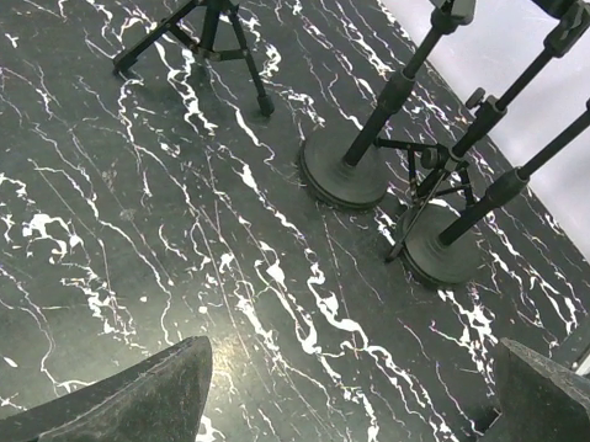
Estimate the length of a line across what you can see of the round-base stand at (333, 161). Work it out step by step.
True span ≈ 10.7 cm
Endpoints: (307, 139), (380, 201)
Apparent span = √((380 − 307)² + (201 − 139)²) = 96 px
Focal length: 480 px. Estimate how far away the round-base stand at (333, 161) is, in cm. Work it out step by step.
Depth = focal length × true span ÷ apparent span = 480 × 10.7 ÷ 96 = 53.5 cm
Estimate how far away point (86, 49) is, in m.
0.476
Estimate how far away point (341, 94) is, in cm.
61.1
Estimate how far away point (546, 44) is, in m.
0.387
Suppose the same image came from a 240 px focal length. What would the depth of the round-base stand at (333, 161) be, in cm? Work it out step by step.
Depth = focal length × true span ÷ apparent span = 240 × 10.7 ÷ 96 = 26.8 cm
